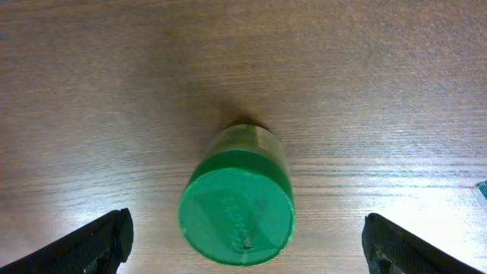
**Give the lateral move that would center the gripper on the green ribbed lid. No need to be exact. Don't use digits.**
Three millimetres left

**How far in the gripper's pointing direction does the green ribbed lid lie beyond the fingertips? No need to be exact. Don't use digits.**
Thirty-three millimetres

